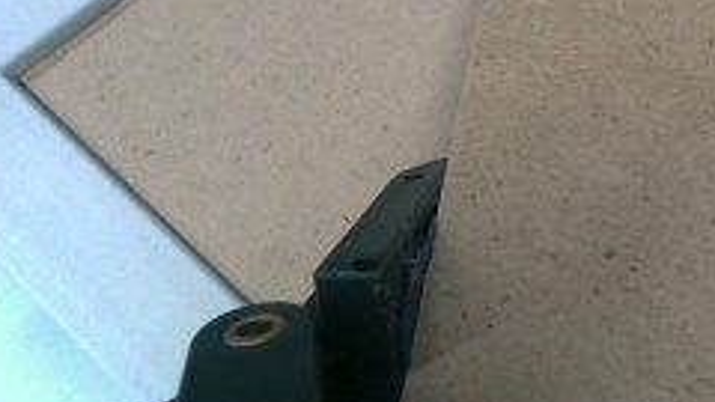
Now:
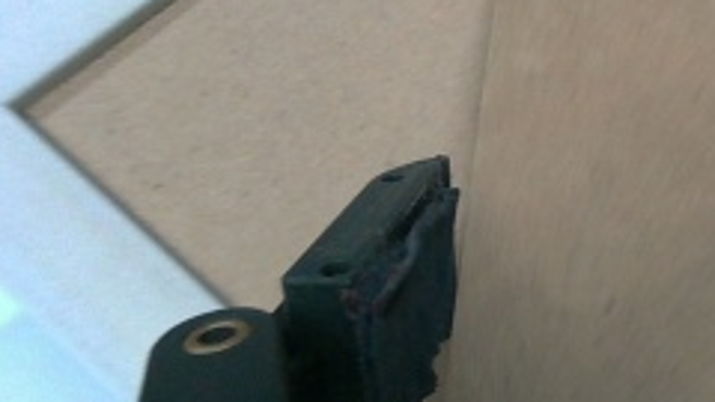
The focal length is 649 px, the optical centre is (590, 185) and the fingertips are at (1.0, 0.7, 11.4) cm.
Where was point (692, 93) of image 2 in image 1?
[705, 42]
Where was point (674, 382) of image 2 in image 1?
[683, 340]
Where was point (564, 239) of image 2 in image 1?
[563, 183]
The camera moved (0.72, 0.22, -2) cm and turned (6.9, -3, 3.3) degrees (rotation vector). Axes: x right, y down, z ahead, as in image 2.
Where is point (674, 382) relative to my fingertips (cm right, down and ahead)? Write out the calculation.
Match in image 1: (683, 340)
Lens distortion: small
Corrected for the turn = (683, 340) rotated by (-6.9, 3, -3.3) degrees = (734, 420)
Parallax in x = 734 − 674 = 60 px
Pixels from centre = 734 − 590 = 144 px
Depth = (focal length × move right − pixels from centre × move ahead) / parallax = (649 × 0.72 − 144 × (-2)) / 60 = (467.28 − (-288)) / 60 = 755.28 / 60 = 12.6 cm
Right of the camera = (x − centre x) × depth / focal length = (674 − 590) × 12.6 / 649 = 1.6 cm
Down from the camera = (y − centre y) × depth / focal length = (382 − 185) × 12.6 / 649 = 3.8 cm
From the fingertips = (right, down, depth) − fingertips = (1.6, 3.8, 12.6) − (1.0, 0.7, 11.4) = (0.6, 3.1, 1.2) cm
Between the fingers? no
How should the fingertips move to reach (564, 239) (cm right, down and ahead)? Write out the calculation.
Match in image 1: (563, 183)
Lens distortion: small
Corrected for the turn = (563, 183) rotated by (-6.9, 3, -3.3) degrees = (599, 262)
Parallax in x = 599 − 564 = 35 px
Pixels from centre = 599 − 590 = 9 px
Depth = (focal length × move right − pixels from centre × move ahead) / parallax = (649 × 0.72 − 9 × (-2)) / 35 = (467.28 − (-18)) / 35 = 485.28 / 35 = 13.9 cm
Right of the camera = (x − centre x) × depth / focal length = (564 − 590) × 13.9 / 649 = -0.6 cm
Down from the camera = (y − centre y) × depth / focal length = (239 − 185) × 13.9 / 649 = 1.2 cm
From the fingertips = (right, down, depth) − fingertips = (-0.6, 1.2, 13.9) − (1.0, 0.7, 11.4) = (-1.6, 0.5, 2.5) cm
Between the fingers? no
